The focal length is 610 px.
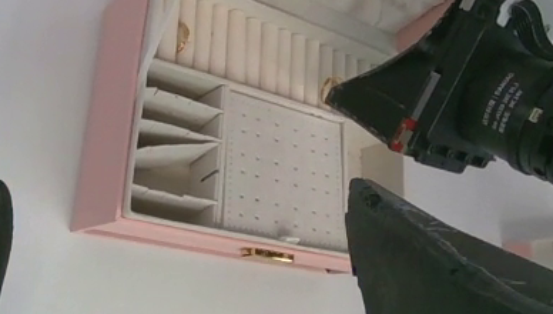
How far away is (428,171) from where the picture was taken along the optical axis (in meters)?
0.636

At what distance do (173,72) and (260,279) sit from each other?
0.188 meters

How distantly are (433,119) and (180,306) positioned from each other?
0.222m

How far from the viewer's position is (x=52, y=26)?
41.7 centimetres

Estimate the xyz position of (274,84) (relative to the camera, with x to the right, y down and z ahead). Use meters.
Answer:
(-0.003, -0.052, 0.445)

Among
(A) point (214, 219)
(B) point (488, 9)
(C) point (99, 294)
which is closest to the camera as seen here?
(B) point (488, 9)

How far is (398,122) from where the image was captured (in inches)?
15.08

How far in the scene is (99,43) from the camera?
17.20 inches

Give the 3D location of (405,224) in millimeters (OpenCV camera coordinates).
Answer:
(23, 12, 117)

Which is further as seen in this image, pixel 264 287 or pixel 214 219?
pixel 264 287

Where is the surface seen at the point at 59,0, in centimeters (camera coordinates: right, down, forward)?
(-15.9, -11.4, 42.4)

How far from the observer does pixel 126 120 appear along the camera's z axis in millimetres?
359

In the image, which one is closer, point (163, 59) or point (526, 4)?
point (526, 4)

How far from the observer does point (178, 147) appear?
376 millimetres

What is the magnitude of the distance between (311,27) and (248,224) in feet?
0.518

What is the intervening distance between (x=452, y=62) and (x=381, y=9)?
0.156 m

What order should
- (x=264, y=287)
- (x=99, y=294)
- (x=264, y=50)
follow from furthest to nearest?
(x=264, y=287)
(x=264, y=50)
(x=99, y=294)

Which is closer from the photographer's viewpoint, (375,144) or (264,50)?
(264,50)

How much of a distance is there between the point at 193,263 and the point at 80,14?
0.662ft

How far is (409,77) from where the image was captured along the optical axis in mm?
383

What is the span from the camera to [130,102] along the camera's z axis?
36.0cm

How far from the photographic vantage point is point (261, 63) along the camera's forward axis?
0.441 meters

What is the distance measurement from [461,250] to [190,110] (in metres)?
0.302
